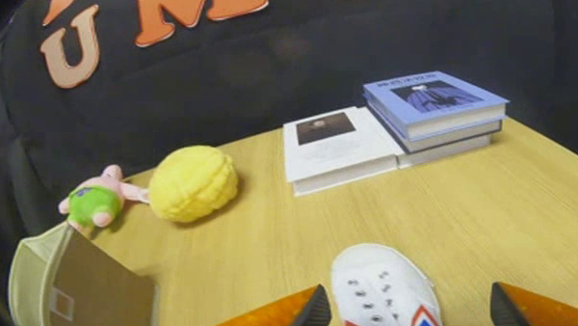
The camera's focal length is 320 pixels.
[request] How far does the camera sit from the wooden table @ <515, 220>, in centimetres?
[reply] 26.3 cm
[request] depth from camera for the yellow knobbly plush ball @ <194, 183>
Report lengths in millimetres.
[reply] 442 mm
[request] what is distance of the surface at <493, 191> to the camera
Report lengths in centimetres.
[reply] 31.7 cm
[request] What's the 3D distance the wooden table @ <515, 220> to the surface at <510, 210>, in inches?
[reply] 0.7 in
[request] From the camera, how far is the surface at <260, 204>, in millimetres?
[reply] 470 mm
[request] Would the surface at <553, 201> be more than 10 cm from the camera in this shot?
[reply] yes
